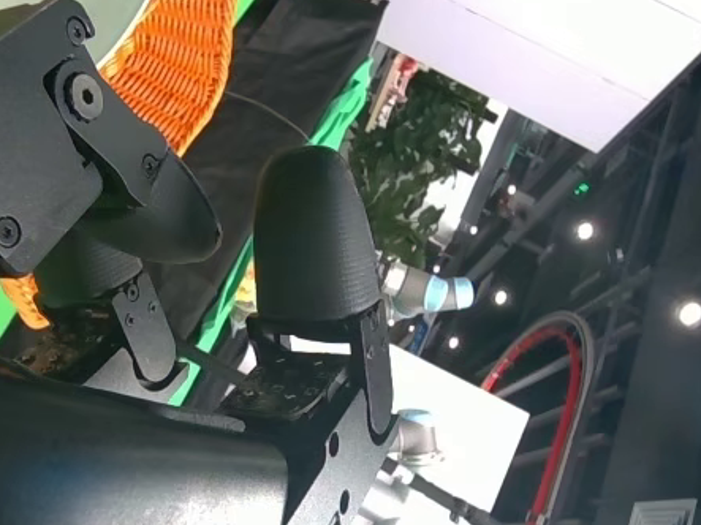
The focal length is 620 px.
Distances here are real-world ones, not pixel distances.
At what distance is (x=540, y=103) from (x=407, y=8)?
69.1 cm

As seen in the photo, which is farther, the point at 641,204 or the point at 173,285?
the point at 641,204

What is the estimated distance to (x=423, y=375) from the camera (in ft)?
7.067

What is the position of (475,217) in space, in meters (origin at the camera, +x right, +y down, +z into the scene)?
(1.224, -0.437, 6.268)

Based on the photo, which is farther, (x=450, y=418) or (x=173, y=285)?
(x=450, y=418)

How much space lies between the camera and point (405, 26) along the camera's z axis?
2714 millimetres

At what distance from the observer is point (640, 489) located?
11.606 ft

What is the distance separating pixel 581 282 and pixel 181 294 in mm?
4922

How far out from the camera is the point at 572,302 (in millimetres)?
5359

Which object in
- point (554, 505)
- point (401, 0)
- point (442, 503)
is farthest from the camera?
point (554, 505)

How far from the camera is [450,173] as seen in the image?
458.1cm

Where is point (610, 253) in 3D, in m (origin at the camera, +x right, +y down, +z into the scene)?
(2.073, -0.061, 5.134)

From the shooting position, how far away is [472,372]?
6331mm

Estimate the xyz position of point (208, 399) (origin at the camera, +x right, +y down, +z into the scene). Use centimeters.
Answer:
(-30.5, 29.3, 128.0)

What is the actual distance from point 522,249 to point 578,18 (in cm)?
401.8

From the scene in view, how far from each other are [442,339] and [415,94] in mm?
2800

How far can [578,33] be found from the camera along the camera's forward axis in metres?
2.428

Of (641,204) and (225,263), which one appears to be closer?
(225,263)

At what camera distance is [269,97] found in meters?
1.158

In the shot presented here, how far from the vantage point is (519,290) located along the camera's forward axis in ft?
20.686

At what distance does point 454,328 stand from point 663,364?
2.627 metres

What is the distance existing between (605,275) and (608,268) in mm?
70

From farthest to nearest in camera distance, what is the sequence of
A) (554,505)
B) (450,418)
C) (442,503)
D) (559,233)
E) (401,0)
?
(559,233) → (554,505) → (401,0) → (450,418) → (442,503)
